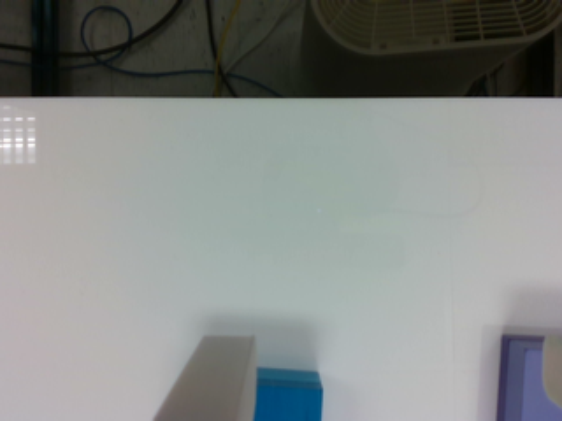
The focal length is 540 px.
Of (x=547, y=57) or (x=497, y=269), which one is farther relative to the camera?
(x=547, y=57)

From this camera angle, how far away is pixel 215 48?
1.415 meters

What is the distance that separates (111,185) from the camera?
302 mm

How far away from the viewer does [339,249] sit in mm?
301

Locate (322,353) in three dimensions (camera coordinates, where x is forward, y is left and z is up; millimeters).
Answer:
(301, -22, -80)

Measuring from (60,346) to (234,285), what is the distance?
102mm

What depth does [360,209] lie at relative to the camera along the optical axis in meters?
0.301

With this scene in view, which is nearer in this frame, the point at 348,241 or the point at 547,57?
the point at 348,241

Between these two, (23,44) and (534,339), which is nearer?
(534,339)

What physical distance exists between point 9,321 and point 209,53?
1212 mm

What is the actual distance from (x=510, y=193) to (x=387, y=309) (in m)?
0.094

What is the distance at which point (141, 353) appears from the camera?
30.1 cm

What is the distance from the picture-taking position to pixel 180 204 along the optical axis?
30.2 cm

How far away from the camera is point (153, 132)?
0.991 ft

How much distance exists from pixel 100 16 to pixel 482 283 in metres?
1.356

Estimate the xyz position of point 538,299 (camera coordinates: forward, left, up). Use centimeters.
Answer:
(30.1, -14.1, -5.0)

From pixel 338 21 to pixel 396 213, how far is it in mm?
838

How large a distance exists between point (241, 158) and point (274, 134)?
23 mm

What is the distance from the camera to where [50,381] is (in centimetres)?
30.2

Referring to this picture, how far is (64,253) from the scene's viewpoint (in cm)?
30.2

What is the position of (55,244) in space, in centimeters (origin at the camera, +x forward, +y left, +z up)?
(30.2, 12.6, -2.0)
